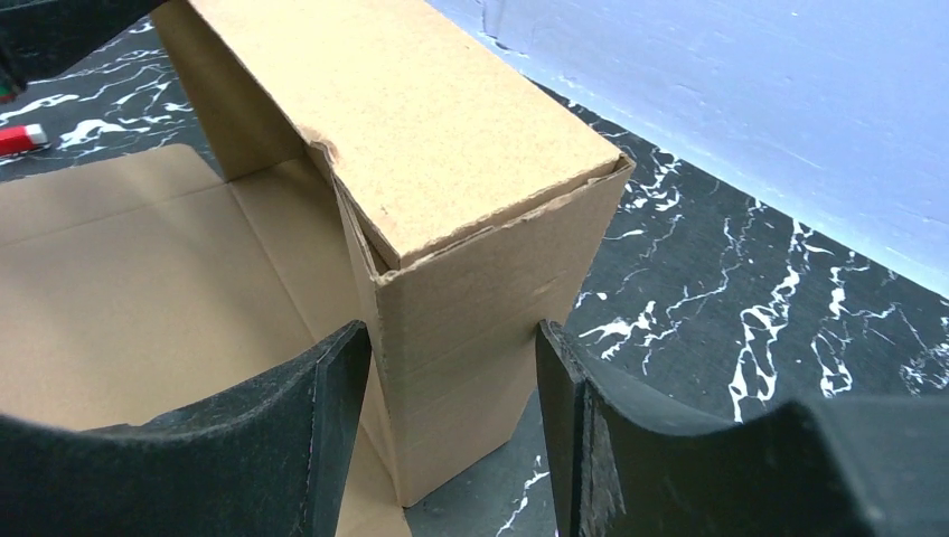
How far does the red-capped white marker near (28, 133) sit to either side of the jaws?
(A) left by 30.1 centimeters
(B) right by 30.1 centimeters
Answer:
A
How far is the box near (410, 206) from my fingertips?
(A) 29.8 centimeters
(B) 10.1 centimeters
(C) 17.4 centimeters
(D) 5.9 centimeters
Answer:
D
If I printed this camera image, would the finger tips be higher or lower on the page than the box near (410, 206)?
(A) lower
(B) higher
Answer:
A
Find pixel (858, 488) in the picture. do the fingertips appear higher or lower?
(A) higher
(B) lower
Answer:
A
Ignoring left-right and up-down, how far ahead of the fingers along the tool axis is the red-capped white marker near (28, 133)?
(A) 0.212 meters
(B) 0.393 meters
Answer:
A
